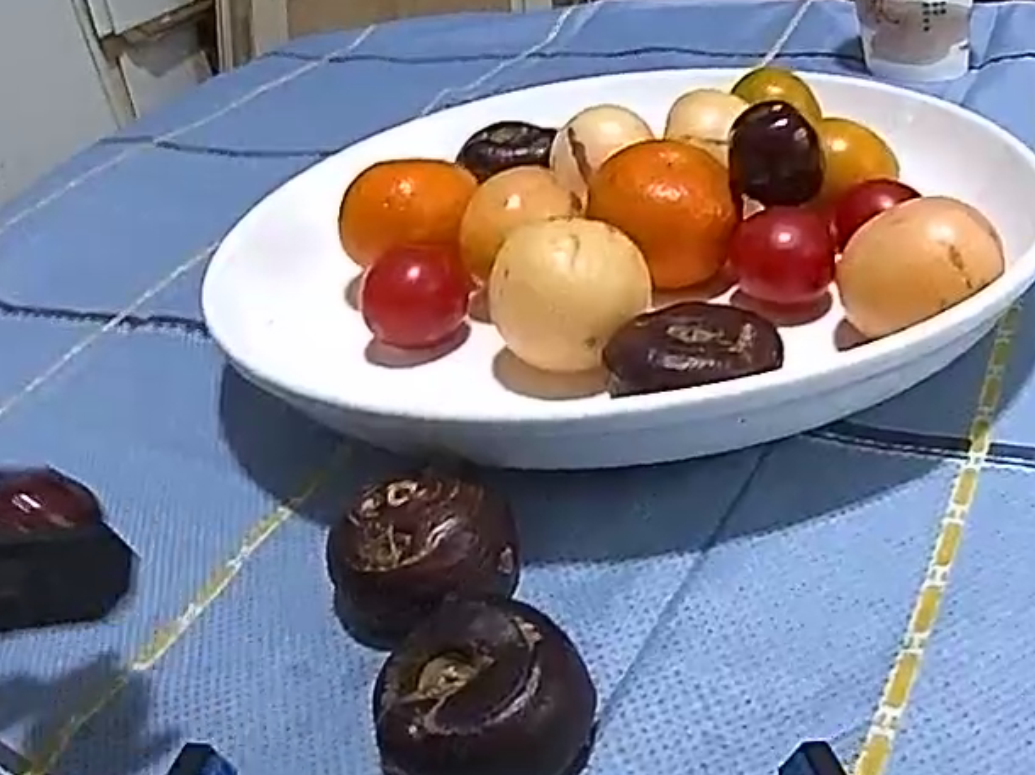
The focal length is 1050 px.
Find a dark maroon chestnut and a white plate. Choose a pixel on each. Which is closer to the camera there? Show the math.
Dark maroon chestnut: pixel (425, 538), depth ≈ 21.2 cm
White plate: pixel (274, 301), depth ≈ 31.8 cm
Depths: 21.2 < 31.8
Closer to the camera: dark maroon chestnut
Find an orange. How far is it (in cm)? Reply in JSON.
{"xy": [660, 194], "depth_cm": 28.0}
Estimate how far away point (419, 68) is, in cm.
61.6
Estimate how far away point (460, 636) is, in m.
0.189
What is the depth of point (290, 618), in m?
0.234
